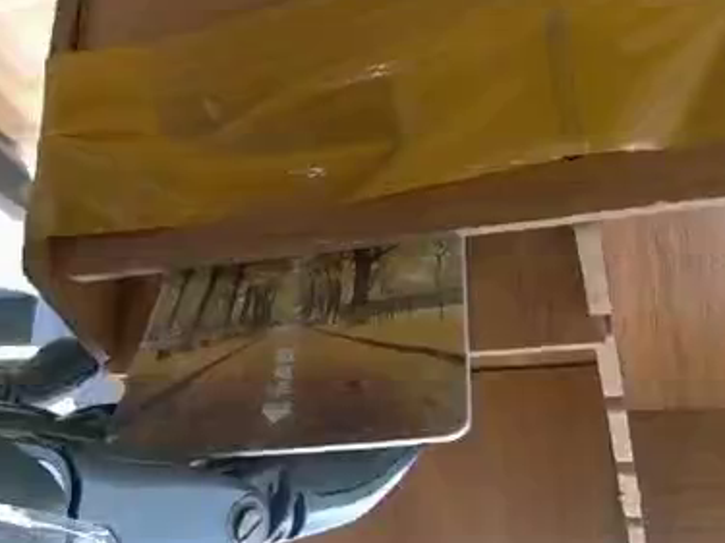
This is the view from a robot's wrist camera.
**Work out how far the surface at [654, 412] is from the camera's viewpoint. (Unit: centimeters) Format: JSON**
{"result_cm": 26.9}

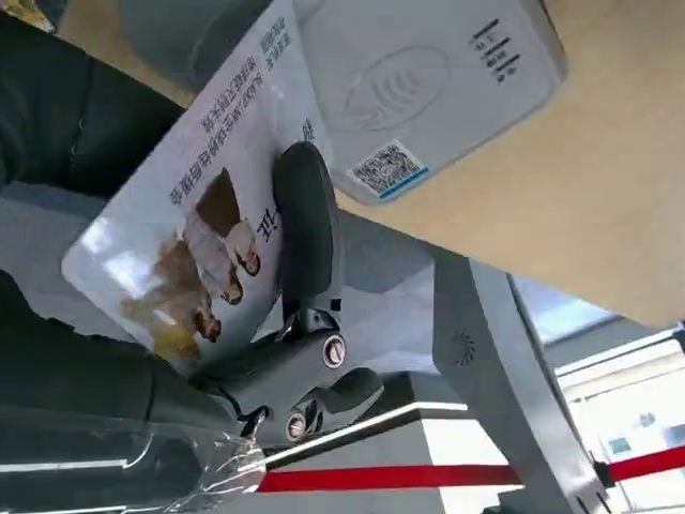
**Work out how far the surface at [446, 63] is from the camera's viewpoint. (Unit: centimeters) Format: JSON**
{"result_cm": 13.7}

